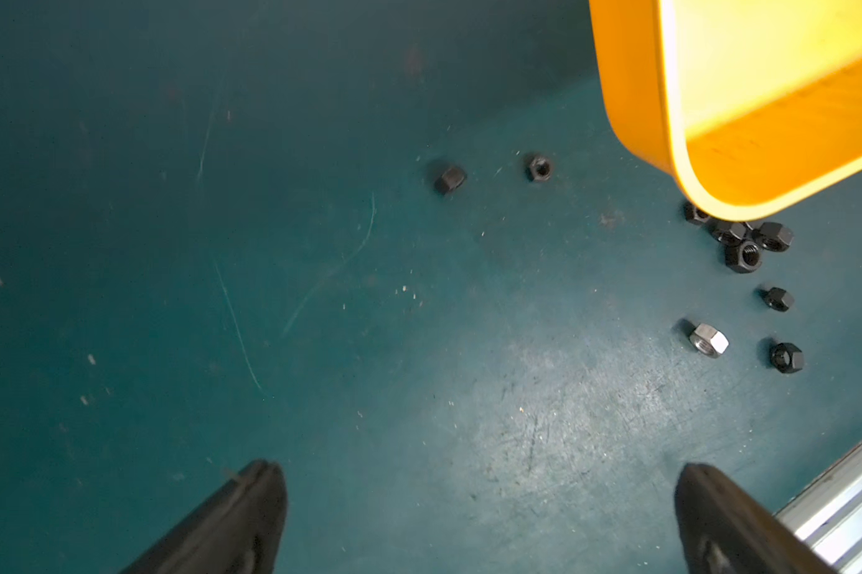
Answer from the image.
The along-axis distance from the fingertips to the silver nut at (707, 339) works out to 0.191 m.
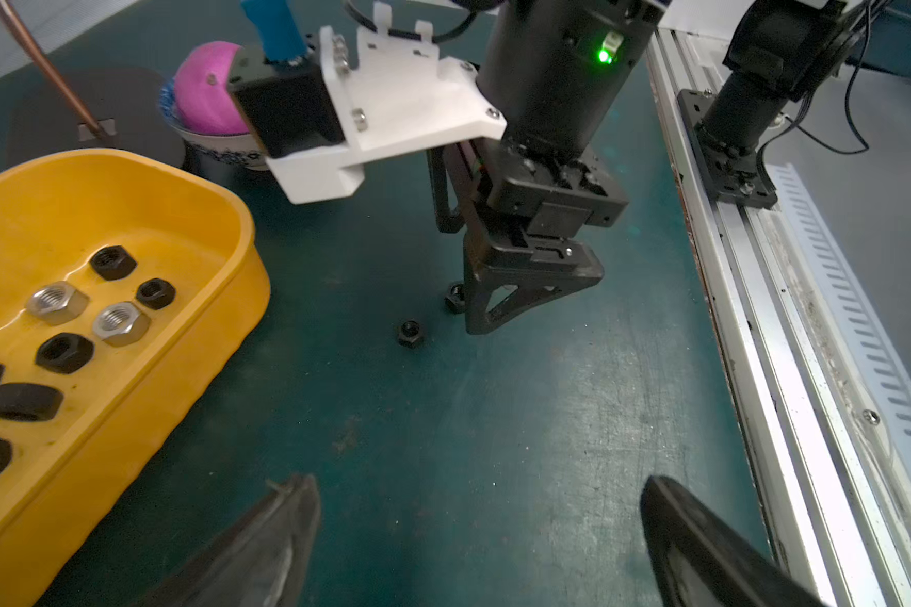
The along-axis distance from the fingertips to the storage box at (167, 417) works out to 0.077 m.
